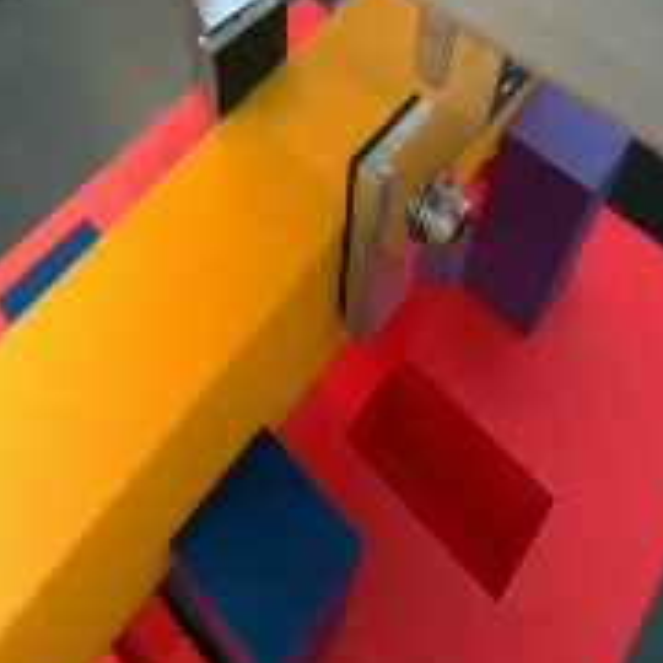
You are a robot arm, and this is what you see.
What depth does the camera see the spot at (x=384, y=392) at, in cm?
22.4 cm.
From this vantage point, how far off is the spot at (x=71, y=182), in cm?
30.6 cm.
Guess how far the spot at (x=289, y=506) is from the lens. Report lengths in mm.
123 mm.
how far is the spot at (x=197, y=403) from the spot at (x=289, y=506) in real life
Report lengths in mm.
32 mm.
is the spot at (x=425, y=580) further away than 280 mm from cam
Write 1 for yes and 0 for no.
0
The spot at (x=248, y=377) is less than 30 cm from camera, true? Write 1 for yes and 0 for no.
1
